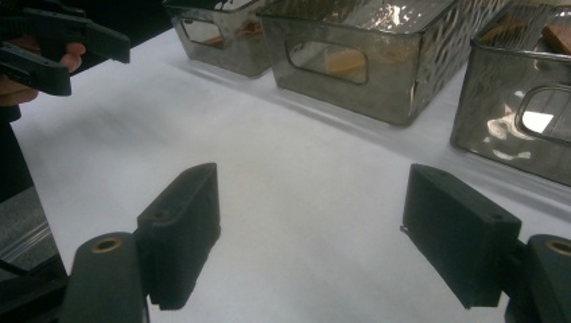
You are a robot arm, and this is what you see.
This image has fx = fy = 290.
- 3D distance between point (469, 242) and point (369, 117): 19.1 centimetres
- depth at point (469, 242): 7.0 centimetres
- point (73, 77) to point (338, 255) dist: 49.1 centimetres
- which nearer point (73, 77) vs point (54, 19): Point (54, 19)
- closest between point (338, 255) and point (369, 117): Point (338, 255)
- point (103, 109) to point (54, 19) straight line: 12.7 centimetres
